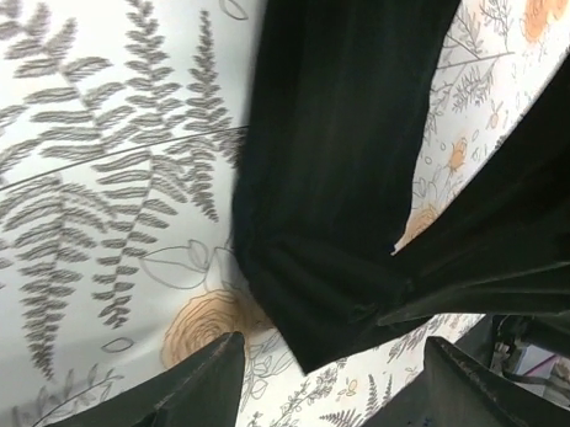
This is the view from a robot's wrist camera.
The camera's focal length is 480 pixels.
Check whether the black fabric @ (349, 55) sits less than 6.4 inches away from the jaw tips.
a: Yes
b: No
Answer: a: Yes
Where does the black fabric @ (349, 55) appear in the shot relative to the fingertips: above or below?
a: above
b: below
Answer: a: above
